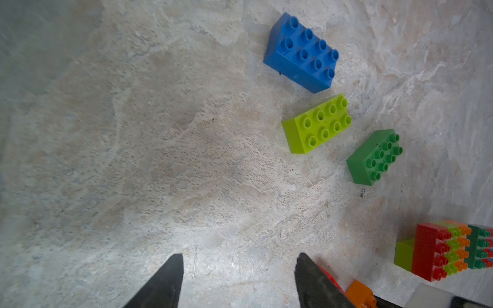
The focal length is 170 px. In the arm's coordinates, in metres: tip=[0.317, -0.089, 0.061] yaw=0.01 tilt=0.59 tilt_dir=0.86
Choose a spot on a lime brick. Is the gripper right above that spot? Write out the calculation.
Lime brick: pixel (317, 124)
Spot straight below the gripper: (215, 226)
Error right in the picture ≈ 0.086 m
Error up in the picture ≈ 0.079 m
Picture right, in the arm's axes = (cos(yaw), sin(yaw)) = (cos(0.01), sin(0.01)) = (1.000, 0.010)
Picture up, in the arm's axes = (-sin(yaw), cos(yaw)) = (-0.010, 1.000)
Move = error right × picture right + error up × picture up = 0.086 × (1.000, 0.010) + 0.079 × (-0.010, 1.000) = (0.085, 0.080) m
New position = tip + move = (0.317, -0.089) + (0.085, 0.080) = (0.402, -0.009) m
Length of the move = √(0.085² + 0.080²) = 0.117 m
Lined up (within 0.02 m)? 0.117 ≥ 0.02, so no
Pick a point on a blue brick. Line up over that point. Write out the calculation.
Blue brick: pixel (301, 53)
Spot straight below the gripper: (215, 226)
Error right in the picture ≈ 0.066 m
Error up in the picture ≈ 0.131 m
Picture right, in the arm's axes = (cos(yaw), sin(yaw)) = (cos(0.01), sin(0.01)) = (1.000, 0.010)
Picture up, in the arm's axes = (-sin(yaw), cos(yaw)) = (-0.010, 1.000)
Move = error right × picture right + error up × picture up = 0.066 × (1.000, 0.010) + 0.131 × (-0.010, 1.000) = (0.065, 0.132) m
New position = tip + move = (0.317, -0.089) + (0.065, 0.132) = (0.382, 0.043) m
Length of the move = √(0.065² + 0.132²) = 0.147 m
Lined up before moving (within 0.02 m)? 0.147 ≥ 0.02, so no
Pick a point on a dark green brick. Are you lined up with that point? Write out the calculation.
Dark green brick: pixel (374, 157)
Spot straight below the gripper: (215, 226)
Error right in the picture ≈ 0.171 m
Error up in the picture ≈ 0.050 m
Picture right, in the arm's axes = (cos(yaw), sin(yaw)) = (cos(0.01), sin(0.01)) = (1.000, 0.010)
Picture up, in the arm's axes = (-sin(yaw), cos(yaw)) = (-0.010, 1.000)
Move = error right × picture right + error up × picture up = 0.171 × (1.000, 0.010) + 0.050 × (-0.010, 1.000) = (0.171, 0.052) m
New position = tip + move = (0.317, -0.089) + (0.171, 0.052) = (0.488, -0.037) m
Length of the move = √(0.171² + 0.052²) = 0.179 m
Lined up (within 0.02 m)? 0.179 ≥ 0.02, so no
